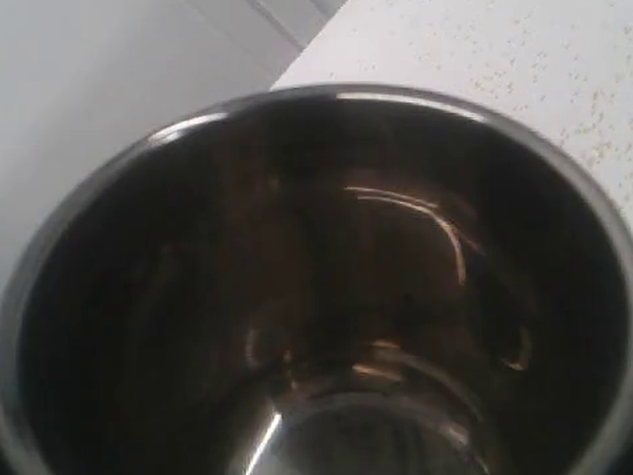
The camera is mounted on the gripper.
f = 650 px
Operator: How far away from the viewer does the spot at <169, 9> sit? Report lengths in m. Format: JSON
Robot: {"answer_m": 0.815}
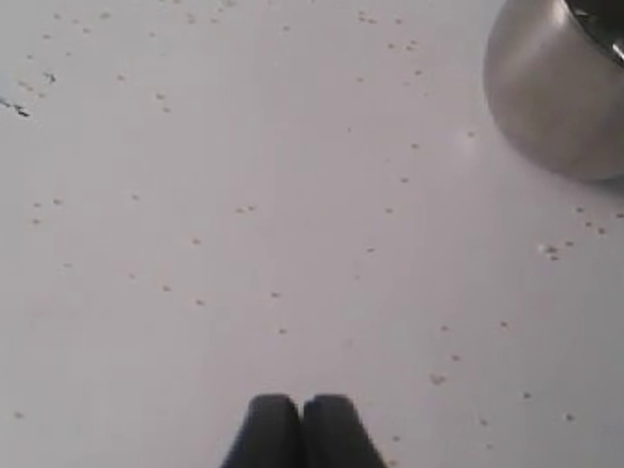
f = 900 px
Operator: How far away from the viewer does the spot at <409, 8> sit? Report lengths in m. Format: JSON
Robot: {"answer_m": 0.331}
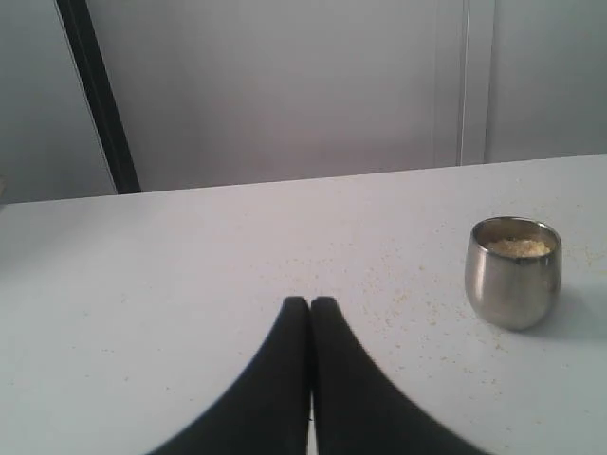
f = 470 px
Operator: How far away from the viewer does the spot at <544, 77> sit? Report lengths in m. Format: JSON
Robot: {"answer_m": 1.050}
